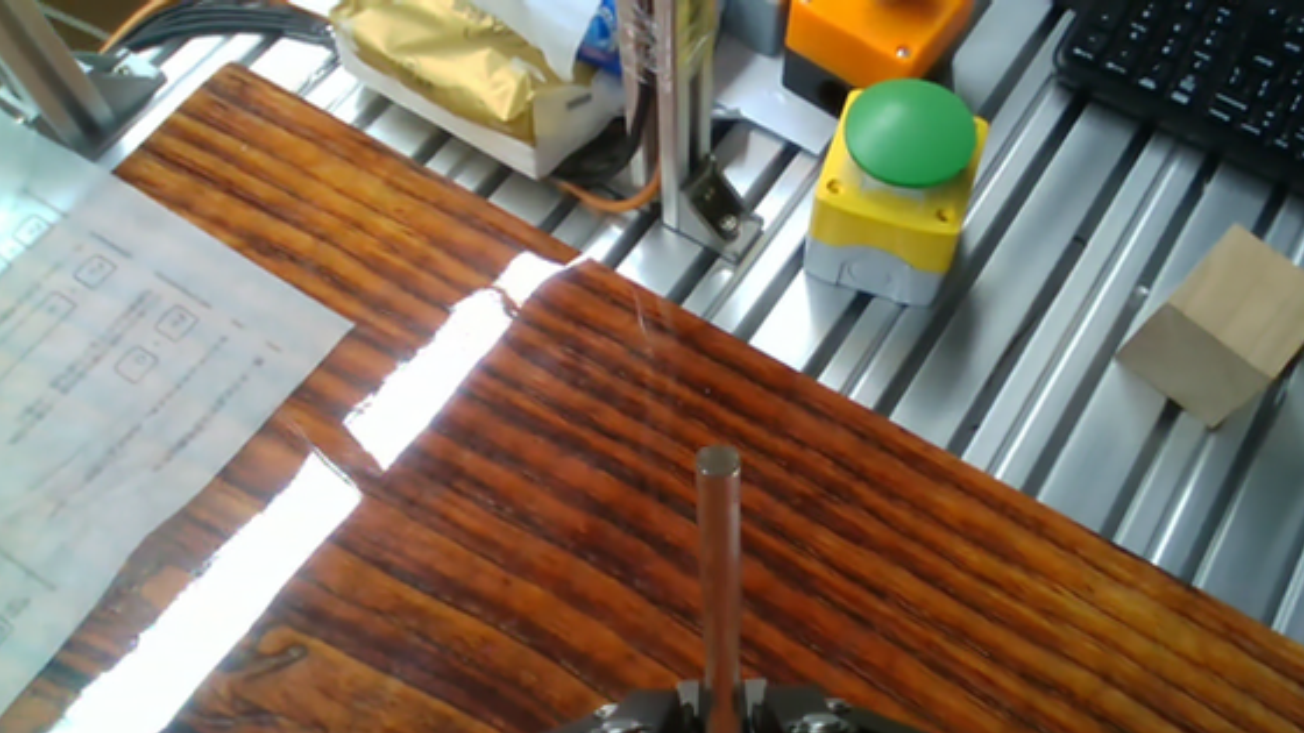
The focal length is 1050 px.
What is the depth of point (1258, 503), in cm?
50.4
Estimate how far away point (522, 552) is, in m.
0.473
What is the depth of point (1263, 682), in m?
0.467
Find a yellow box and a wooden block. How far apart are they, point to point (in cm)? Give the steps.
Yellow box: at (904, 173), depth: about 47.1 cm
Wooden block: at (1237, 324), depth: about 47.8 cm
Offset across the image: about 16.6 cm
Depth offset = 47.8 - 47.1 = 0.7 cm
Straight-line distance = sqrt(offset across the image^2 + depth offset^2) = sqrt(16.6^2 + 0.7^2) = 16.6 cm
